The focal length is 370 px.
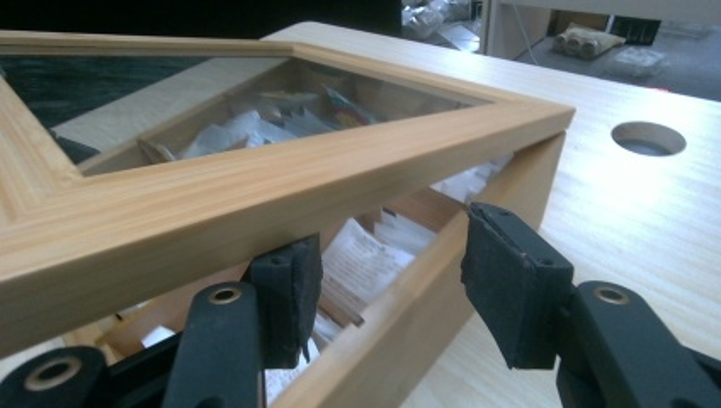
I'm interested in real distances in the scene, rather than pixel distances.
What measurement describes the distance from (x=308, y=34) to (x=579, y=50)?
162.5 centimetres

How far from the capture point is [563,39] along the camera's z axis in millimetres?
1737

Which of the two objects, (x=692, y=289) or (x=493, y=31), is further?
(x=493, y=31)

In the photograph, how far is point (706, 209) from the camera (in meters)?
0.237

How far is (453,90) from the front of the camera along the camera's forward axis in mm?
228

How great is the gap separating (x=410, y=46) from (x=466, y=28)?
1722mm

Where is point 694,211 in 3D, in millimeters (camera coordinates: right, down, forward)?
(216, 5, 236)

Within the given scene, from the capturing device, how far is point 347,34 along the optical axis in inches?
21.84

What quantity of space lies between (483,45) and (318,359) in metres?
1.710

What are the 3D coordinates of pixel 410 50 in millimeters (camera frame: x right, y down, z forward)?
(66, -201, 483)

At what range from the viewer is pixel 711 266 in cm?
20.8

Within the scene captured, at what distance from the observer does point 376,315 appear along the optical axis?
0.430ft

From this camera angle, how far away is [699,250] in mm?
216

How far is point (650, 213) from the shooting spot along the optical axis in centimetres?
24.0

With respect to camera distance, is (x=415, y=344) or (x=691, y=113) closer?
(x=415, y=344)

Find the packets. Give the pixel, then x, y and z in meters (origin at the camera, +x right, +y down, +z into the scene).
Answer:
(366,255), at (0.003, 0.027, 0.195)

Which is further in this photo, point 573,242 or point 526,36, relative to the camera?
point 526,36

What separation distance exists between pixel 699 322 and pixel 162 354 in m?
0.244
